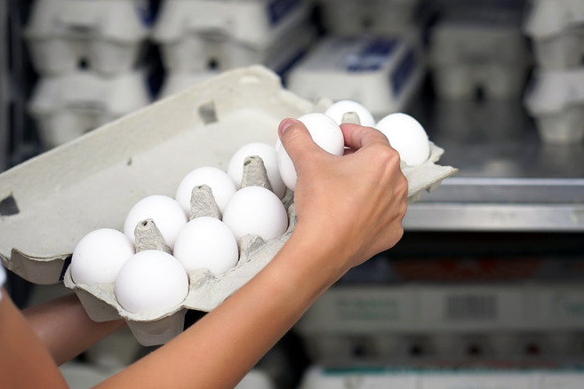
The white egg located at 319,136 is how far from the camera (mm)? 721 millimetres
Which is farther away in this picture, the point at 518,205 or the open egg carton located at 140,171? the point at 518,205
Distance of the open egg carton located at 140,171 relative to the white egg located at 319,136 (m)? 0.179 metres
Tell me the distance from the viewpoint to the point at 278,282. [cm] 62.9 centimetres
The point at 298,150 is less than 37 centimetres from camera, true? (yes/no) no
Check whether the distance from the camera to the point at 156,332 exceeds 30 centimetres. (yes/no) yes
